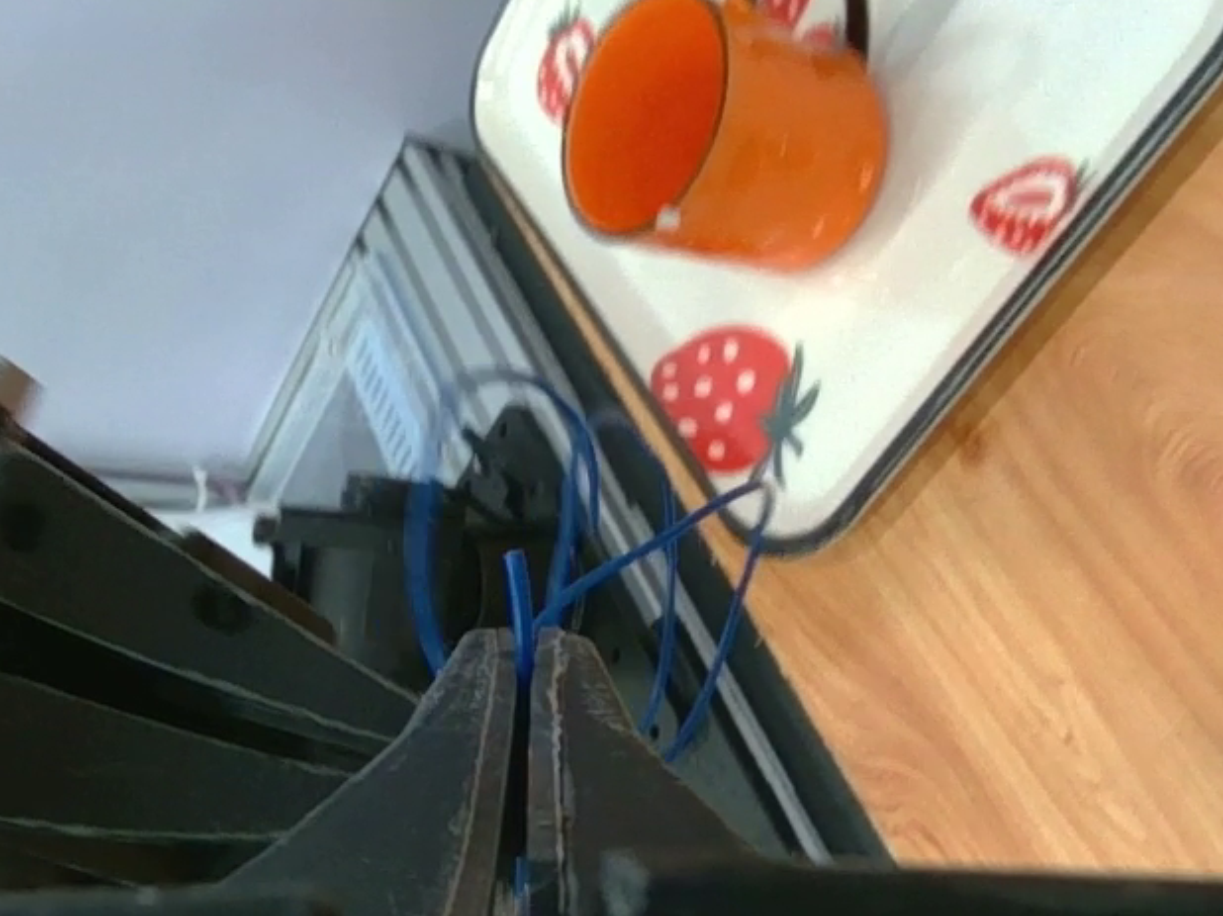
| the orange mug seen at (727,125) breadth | 11.5 centimetres |
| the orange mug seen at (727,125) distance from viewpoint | 40.7 centimetres |
